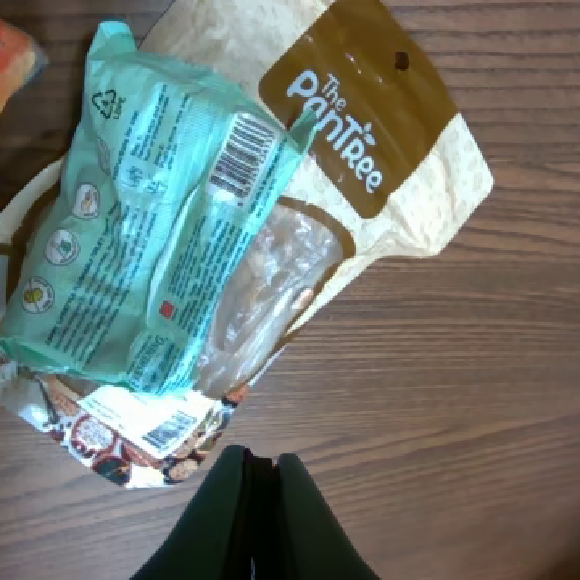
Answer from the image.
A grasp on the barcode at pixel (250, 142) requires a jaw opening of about 0.5 inches.
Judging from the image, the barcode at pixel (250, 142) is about 0.9 inches long.
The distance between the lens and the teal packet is 6.7 inches.
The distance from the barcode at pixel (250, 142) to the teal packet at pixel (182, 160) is 0.9 inches.
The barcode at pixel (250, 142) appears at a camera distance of 6.6 inches.
